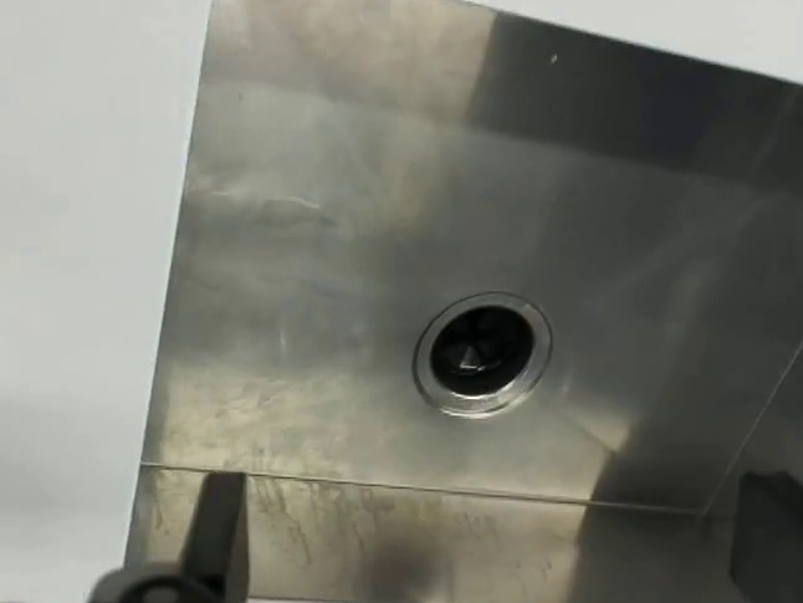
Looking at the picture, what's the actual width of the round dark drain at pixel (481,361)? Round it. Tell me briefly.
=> Probably around 11cm.
